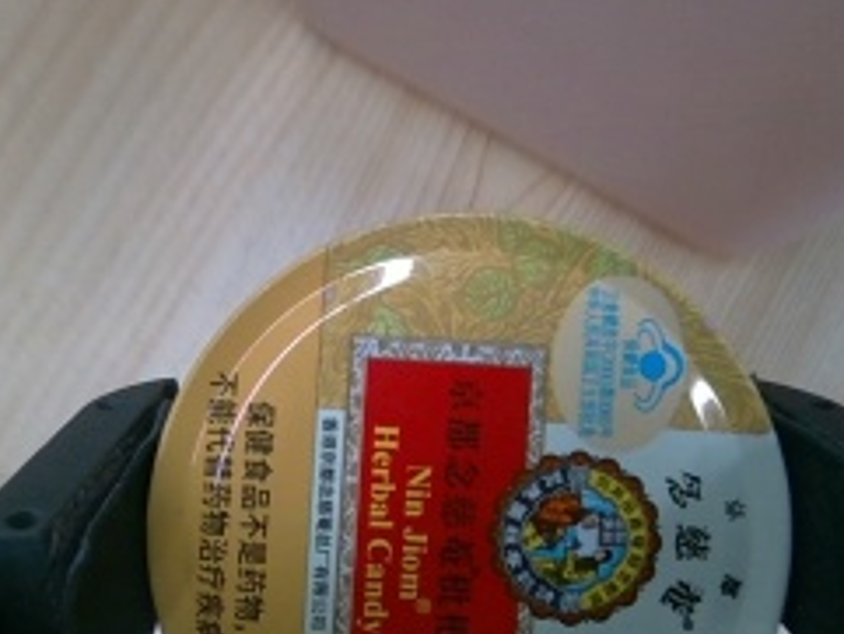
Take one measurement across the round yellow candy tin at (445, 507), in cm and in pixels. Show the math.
Real size: about 6.4 cm
Endpoints: (152, 507), (786, 507)
Apparent size = 786 - 152 = 634 px
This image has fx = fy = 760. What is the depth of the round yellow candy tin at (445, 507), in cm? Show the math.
Distance = focal length * real size / apparent size = 760 * 6.4 / 634 = 7.7 cm
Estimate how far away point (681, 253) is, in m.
0.20
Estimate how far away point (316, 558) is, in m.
0.08
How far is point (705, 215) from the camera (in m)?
0.18
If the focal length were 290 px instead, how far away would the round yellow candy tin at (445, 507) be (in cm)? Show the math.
Distance = focal length * real size / apparent size = 290 * 6.4 / 634 = 2.9 cm
